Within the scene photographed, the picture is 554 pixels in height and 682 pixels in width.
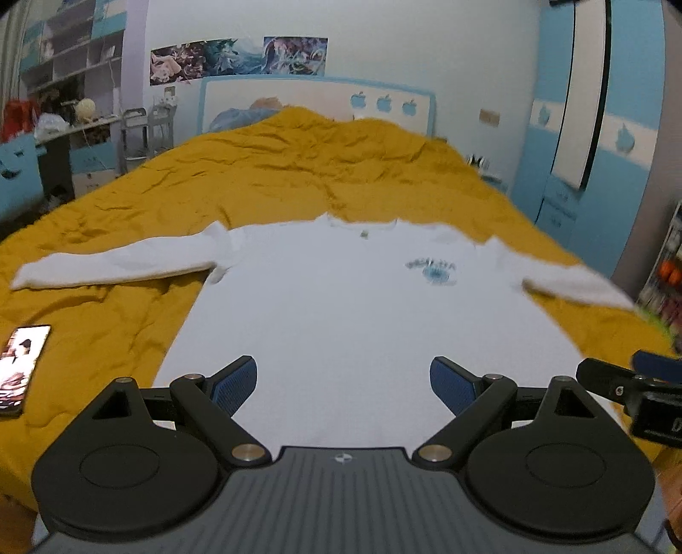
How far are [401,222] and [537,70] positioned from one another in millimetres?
2161

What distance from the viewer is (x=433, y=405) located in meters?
0.27

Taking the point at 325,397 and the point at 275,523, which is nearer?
the point at 275,523

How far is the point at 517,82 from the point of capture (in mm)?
1711

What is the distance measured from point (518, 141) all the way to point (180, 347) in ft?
8.26

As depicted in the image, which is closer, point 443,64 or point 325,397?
point 325,397

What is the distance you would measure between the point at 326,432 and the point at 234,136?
57.92 inches

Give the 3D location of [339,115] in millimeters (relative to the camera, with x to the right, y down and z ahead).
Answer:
(-21, -1088, 1837)

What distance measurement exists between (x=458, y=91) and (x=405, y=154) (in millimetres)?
920

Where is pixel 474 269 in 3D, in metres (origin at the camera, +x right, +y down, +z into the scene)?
(0.249, -0.029, 0.564)

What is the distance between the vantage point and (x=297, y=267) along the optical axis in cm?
50.2

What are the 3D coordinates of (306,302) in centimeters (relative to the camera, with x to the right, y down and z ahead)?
(-4.7, 2.3, 40.8)

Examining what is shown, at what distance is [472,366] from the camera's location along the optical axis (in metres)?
0.32

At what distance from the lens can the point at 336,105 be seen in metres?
1.81

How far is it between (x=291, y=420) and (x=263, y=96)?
2086 mm

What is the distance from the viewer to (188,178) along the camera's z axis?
975 mm

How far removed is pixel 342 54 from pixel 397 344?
204.8cm

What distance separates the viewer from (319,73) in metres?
1.74

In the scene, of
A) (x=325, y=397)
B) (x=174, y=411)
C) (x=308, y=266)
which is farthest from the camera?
(x=308, y=266)

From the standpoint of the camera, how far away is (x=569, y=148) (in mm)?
1464

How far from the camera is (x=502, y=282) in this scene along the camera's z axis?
0.52 m

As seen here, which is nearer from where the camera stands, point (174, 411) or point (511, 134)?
point (174, 411)

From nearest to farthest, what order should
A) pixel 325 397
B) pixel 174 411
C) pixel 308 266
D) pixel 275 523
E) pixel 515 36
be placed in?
pixel 275 523, pixel 174 411, pixel 325 397, pixel 308 266, pixel 515 36
